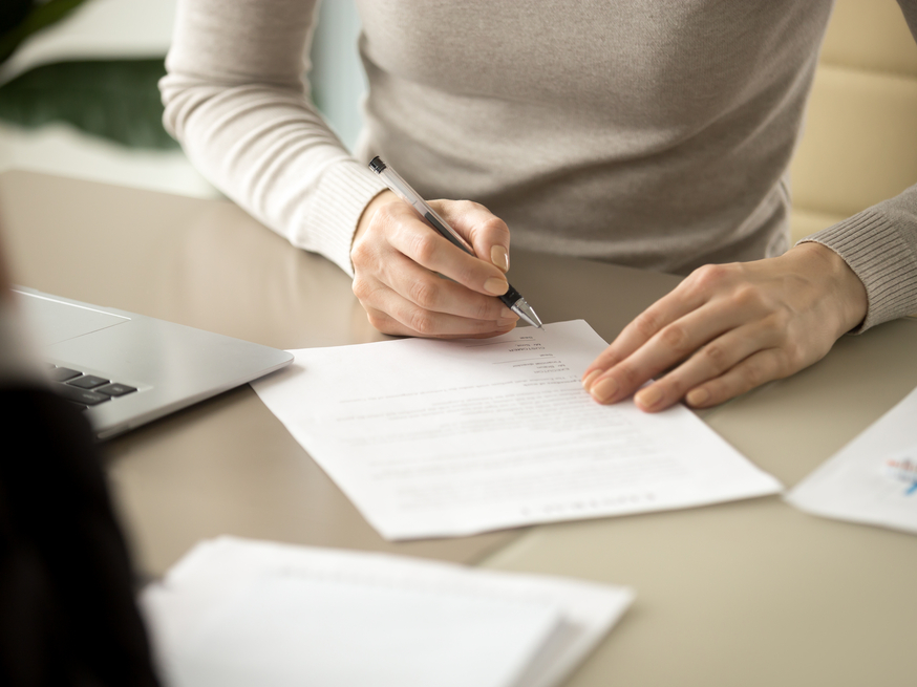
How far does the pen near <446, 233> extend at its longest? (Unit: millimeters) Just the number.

147

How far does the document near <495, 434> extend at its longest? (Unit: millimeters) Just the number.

268

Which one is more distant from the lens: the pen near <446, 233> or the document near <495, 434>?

pen

